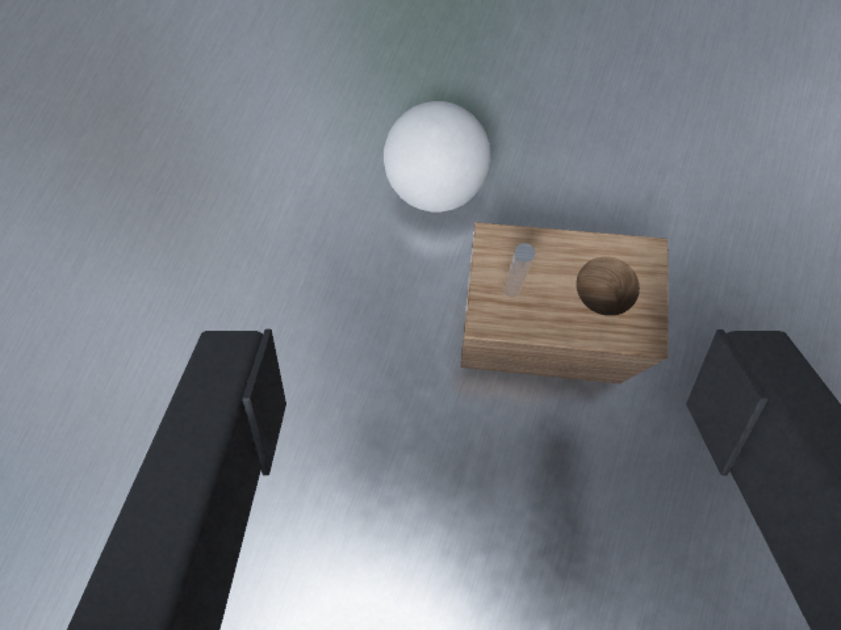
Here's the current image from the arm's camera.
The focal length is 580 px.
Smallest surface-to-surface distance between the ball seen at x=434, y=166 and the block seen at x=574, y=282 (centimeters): 2.2
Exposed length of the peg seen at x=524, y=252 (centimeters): 3.1
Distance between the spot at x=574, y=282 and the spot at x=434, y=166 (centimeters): 6.9
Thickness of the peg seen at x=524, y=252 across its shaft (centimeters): 0.5
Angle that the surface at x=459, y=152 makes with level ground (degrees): 35
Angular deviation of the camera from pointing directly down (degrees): 16
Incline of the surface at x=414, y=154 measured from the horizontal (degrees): 35
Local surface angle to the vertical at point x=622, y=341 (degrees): 90
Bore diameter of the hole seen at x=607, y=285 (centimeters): 2.0
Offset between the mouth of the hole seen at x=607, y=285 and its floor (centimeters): 2.3
